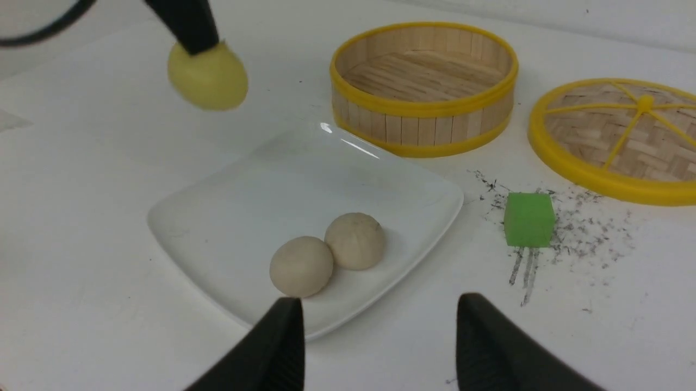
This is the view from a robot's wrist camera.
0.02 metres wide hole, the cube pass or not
no

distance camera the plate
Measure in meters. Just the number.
0.529

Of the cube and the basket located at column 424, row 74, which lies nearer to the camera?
cube

